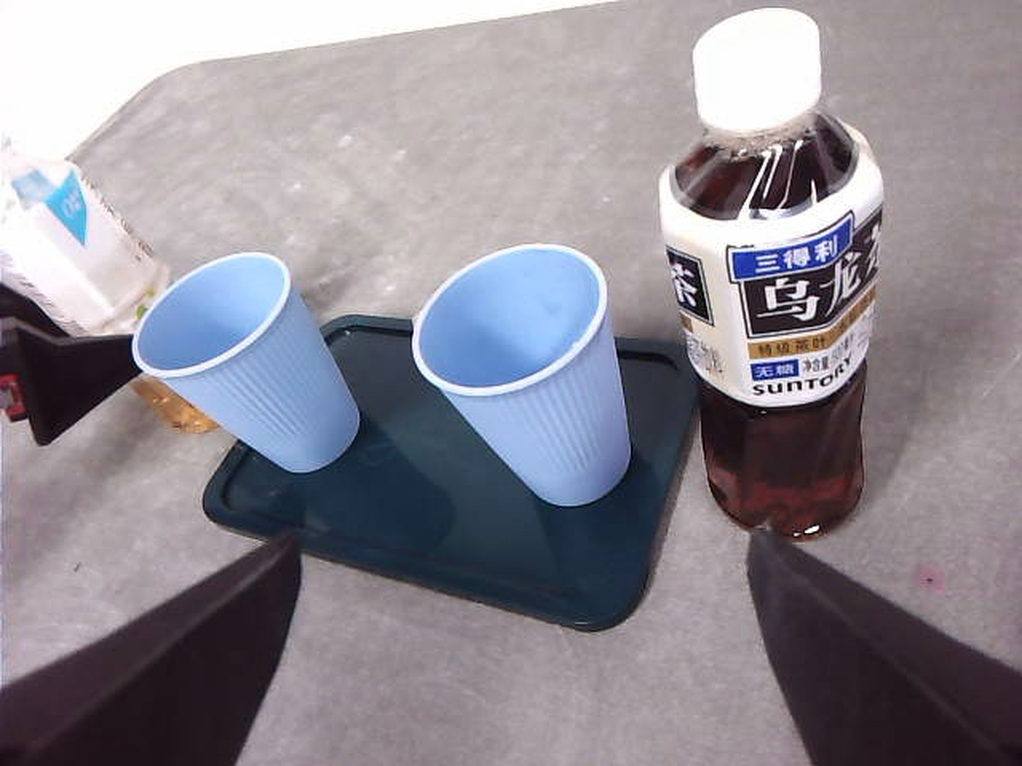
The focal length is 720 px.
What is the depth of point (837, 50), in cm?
52.5
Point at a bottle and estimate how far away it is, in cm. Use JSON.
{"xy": [772, 203], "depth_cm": 19.1}
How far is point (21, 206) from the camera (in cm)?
34.1
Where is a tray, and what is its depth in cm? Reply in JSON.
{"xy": [420, 506], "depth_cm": 37.5}
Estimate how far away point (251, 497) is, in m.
0.415
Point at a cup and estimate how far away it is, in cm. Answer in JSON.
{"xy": [293, 410], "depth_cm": 37.1}
